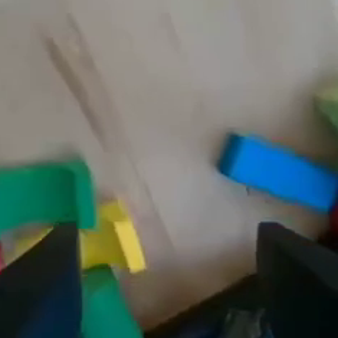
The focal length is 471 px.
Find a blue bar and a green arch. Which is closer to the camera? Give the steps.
Blue bar: pixel (278, 173), depth ~ 26.7 cm
Green arch: pixel (26, 199), depth ~ 23.5 cm
Compare the depths: 23.5 < 26.7
Answer: green arch
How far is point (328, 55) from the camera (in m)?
0.270
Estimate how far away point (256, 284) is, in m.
0.290
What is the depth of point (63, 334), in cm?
8.4
